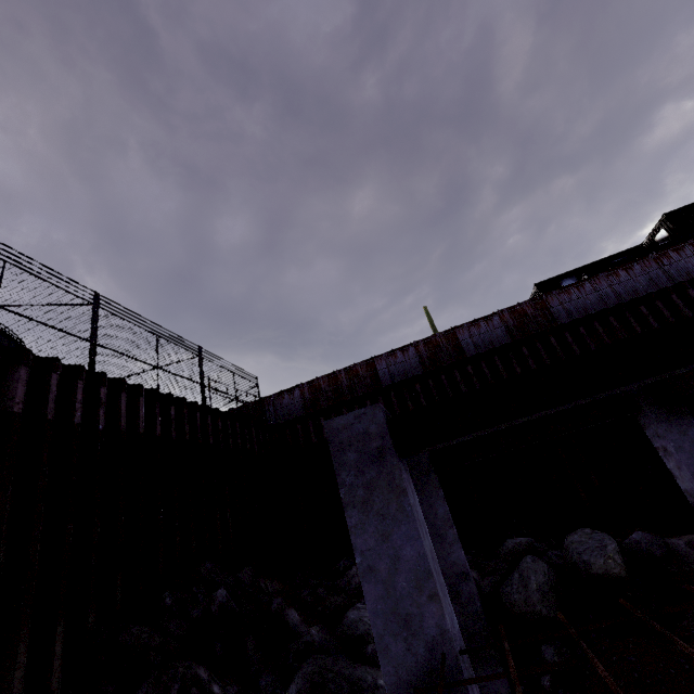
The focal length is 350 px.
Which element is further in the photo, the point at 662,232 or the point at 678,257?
the point at 662,232

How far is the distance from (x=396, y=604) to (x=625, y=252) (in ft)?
79.7

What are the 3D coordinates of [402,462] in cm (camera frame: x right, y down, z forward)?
(56, 116, 349)

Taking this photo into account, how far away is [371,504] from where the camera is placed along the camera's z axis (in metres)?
3.12

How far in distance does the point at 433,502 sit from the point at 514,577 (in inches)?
88.2

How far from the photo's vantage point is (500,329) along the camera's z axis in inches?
609

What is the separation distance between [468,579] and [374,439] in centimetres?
548

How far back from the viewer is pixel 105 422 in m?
7.36

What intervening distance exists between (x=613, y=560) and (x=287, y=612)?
6.89m

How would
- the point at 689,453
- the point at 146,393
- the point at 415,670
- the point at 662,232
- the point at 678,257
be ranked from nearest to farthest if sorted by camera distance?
the point at 415,670 → the point at 689,453 → the point at 146,393 → the point at 678,257 → the point at 662,232

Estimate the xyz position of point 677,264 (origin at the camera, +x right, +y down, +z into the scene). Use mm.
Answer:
(13575, -3410, 14266)

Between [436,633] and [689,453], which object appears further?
[689,453]

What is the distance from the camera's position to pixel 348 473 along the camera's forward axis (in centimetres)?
328

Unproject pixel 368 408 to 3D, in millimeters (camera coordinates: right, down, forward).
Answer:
(210, 608, 3443)

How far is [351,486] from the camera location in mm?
3227

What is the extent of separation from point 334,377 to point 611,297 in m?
12.5

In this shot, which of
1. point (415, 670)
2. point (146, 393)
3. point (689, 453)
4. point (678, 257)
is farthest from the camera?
point (678, 257)

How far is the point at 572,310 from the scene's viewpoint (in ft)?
48.6

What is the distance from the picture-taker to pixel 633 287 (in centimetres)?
1443

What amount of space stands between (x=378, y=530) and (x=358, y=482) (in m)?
0.44

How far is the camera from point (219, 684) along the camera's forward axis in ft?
18.0

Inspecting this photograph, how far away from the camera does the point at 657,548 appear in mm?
7422

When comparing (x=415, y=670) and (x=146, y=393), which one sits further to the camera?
(x=146, y=393)
